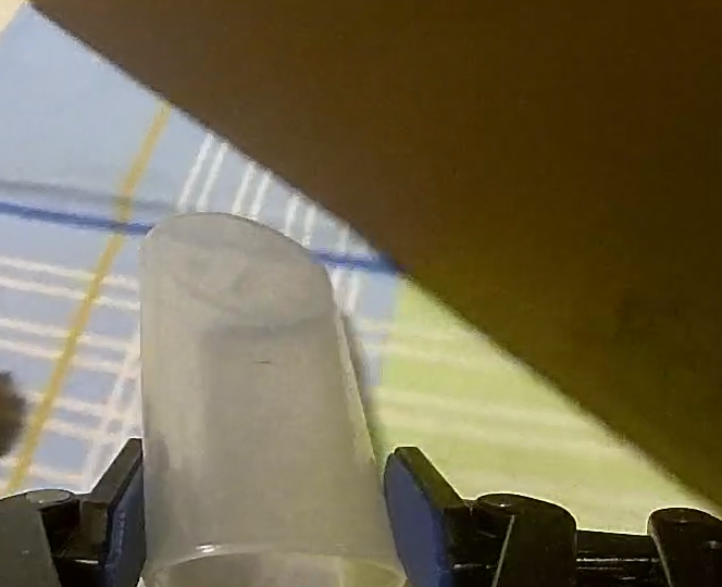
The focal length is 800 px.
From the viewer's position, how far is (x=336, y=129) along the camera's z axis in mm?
177

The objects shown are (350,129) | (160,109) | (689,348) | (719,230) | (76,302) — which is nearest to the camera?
(719,230)

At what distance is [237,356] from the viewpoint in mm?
131

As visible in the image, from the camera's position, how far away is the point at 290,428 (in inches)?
4.95

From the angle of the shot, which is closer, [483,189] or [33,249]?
[483,189]

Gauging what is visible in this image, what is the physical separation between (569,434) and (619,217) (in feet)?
0.22

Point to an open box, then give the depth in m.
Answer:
(493,59), 0.128 m

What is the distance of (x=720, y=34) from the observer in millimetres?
95

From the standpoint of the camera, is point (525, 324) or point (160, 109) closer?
point (525, 324)

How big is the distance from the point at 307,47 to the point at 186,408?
0.261ft

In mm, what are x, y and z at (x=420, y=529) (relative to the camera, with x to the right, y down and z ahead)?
(9, 33, 111)

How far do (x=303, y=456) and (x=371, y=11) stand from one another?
0.256 ft

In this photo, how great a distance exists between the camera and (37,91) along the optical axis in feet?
0.76

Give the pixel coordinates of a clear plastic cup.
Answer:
(254, 407)

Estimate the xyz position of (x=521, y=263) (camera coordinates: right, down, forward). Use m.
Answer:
(0.033, -0.006, 0.163)

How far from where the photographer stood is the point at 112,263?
20.1 cm

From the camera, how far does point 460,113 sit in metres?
0.14

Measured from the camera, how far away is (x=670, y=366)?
0.15m
